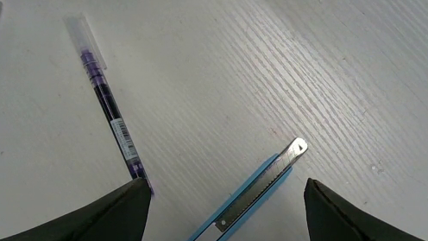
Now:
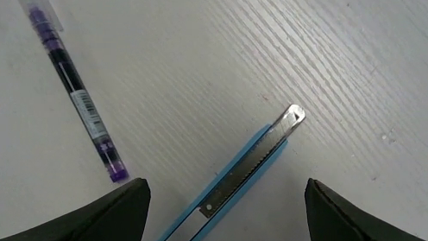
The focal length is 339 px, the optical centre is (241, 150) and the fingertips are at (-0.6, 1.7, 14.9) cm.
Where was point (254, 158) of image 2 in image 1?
[264, 181]
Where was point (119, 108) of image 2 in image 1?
[150, 135]
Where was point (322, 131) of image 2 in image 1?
[321, 161]
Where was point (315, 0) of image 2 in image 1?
[318, 54]
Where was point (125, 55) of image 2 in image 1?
[158, 91]
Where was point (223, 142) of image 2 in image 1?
[237, 168]
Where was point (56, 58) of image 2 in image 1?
[100, 91]
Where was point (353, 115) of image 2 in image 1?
[347, 148]
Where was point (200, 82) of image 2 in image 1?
[220, 116]
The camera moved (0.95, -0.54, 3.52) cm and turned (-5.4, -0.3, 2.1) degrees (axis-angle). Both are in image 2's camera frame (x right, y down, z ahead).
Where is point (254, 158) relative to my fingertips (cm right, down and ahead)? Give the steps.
In image 1: (264, 181)
Lens distortion: small
With the camera's turn undone = (264, 181) rotated by (5.4, 0.3, -2.1) degrees = (266, 148)
Disparity in x = 266 − 254 = 12 px
Pixels from centre = 266 − 241 = 25 px
Depth = (focal length × move right − pixels from centre × move ahead) ÷ disparity = (339 × 0.95 − 25 × 3.52) ÷ 12 = (322.05 − 88) ÷ 12 = 234.05 ÷ 12 = 19.5 cm
Right of the camera = (x − centre x) × depth ÷ focal length = (254 − 241) × 19.5 ÷ 339 = 0.7 cm
Down from the camera = (y − centre y) × depth ÷ focal length = (158 − 150) × 19.5 ÷ 339 = 0.5 cm
From the fingertips = (right, down, depth) − fingertips = (0.7, 0.5, 19.5) − (-0.6, 1.7, 14.9) = (1.3, -1.2, 4.6) cm
Would the fingertips close on that exact spot? no
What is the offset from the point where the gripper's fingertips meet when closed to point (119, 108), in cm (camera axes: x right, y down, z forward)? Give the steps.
In image 1: (150, 135)
Lens distortion: small
With the camera's turn undone = (150, 135) rotated by (5.4, 0.3, -2.1) degrees = (150, 106)
Disparity in x = 150 − 119 = 31 px
Pixels from centre = 150 − 241 = -91 px
Depth = (focal length × move right − pixels from centre × move ahead) ÷ disparity = (339 × 0.95 − (-91) × 3.52) ÷ 31 = (322.05 − (-320.32)) ÷ 31 = 642.37 ÷ 31 = 20.7 cm
Right of the camera = (x − centre x) × depth ÷ focal length = (119 − 241) × 20.7 ÷ 339 = -7.4 cm
Down from the camera = (y − centre y) × depth ÷ focal length = (108 − 150) × 20.7 ÷ 339 = -2.6 cm
From the fingertips = (right, down, depth) − fingertips = (-7.4, -2.6, 20.7) − (-0.6, 1.7, 14.9) = (-6.8, -4.3, 5.8) cm
Would the fingertips close on that exact spot? no
